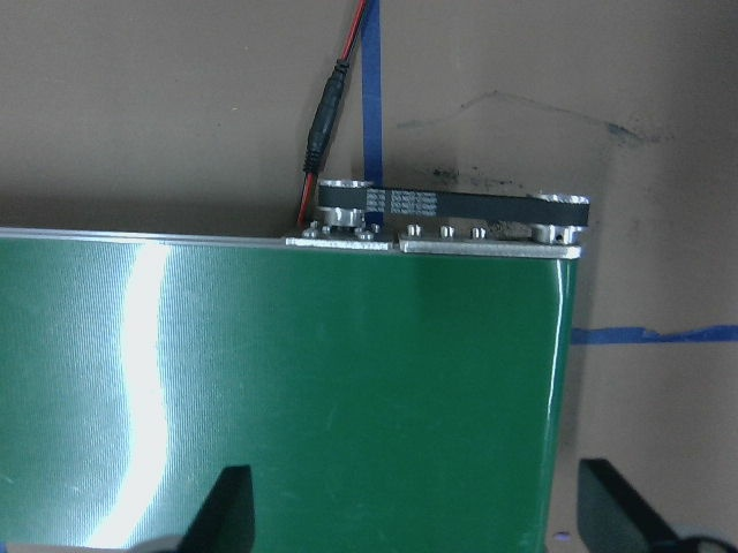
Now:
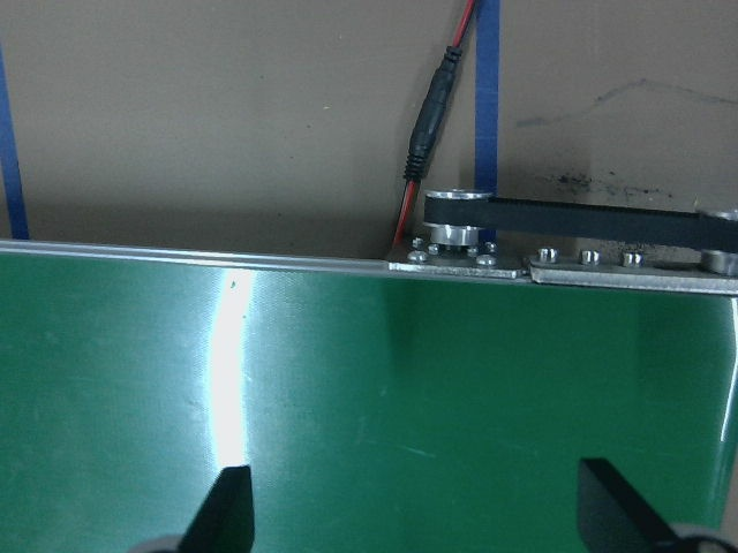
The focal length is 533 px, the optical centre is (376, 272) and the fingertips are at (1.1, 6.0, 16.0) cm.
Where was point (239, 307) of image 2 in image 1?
[154, 279]
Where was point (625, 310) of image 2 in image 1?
[471, 273]
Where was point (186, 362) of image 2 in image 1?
[103, 333]
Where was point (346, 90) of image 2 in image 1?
[252, 94]
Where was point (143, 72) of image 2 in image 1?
[67, 73]
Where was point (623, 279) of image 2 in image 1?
[469, 248]
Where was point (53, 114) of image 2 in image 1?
out of view
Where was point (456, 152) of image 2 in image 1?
[348, 149]
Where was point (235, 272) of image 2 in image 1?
[150, 248]
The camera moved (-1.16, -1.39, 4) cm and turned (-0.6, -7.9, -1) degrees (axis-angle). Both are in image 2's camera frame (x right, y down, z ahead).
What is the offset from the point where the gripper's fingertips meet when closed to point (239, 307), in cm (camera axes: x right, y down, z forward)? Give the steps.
In image 1: (154, 279)
Lens distortion: small
Without the rotation = (154, 279) rotated by (0.6, 7.9, 1) degrees = (236, 270)
Shift in y = 270 - 307 = -37 px
Pixels from centre = 270 - 272 = -2 px
Depth = (focal length · move down - pixels from centre · move ahead) / shift = (533 · (-1.39) - (-2) · 4) / (-37) = (-740.87 - (-8)) / (-37) = -732.87 / (-37) = 19.8 cm
Right of the camera = (x - centre x) · depth / focal length = (239 - 376) · 19.8 / 533 = -5.1 cm
Down from the camera = (y - centre y) · depth / focal length = (307 - 272) · 19.8 / 533 = 1.3 cm
Offset = (right, down, depth) - fingertips = (-5.1, 1.3, 19.8) - (1.1, 6.0, 16.0) = (-6.2, -4.7, 3.8) cm
Would closing now pinch that exact spot? no
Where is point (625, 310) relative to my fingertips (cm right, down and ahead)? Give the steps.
In image 1: (471, 273)
Lens distortion: small
Without the rotation = (471, 273) rotated by (0.6, 7.9, 1) degrees = (549, 270)
Shift in x = 549 - 625 = -76 px
Pixels from centre = 549 - 376 = 173 px
Depth = (focal length · move right - pixels from centre · move ahead) / shift = (533 · (-1.16) - 173 · 4) / (-76) = (-618.28 - 692) / (-76) = -1310.28 / (-76) = 17.2 cm
Right of the camera = (x - centre x) · depth / focal length = (625 - 376) · 17.2 / 533 = 8.0 cm
Down from the camera = (y - centre y) · depth / focal length = (310 - 272) · 17.2 / 533 = 1.2 cm
Offset = (right, down, depth) - fingertips = (8.0, 1.2, 17.2) - (1.1, 6.0, 16.0) = (6.9, -4.8, 1.2) cm
Would closing now pinch that exact spot? no
